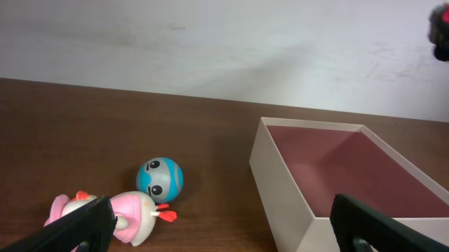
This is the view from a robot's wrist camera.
Depth of the pink-white duck toy at (135, 207) from the viewer? (in inches) Spell it out.
Nine inches
Depth of the blue ball-shaped toy at (159, 180) from the viewer? (in inches) Spell it out.
Eleven inches
Would you say the blue ball-shaped toy at (159, 180) is left or right of the gripper?
Left
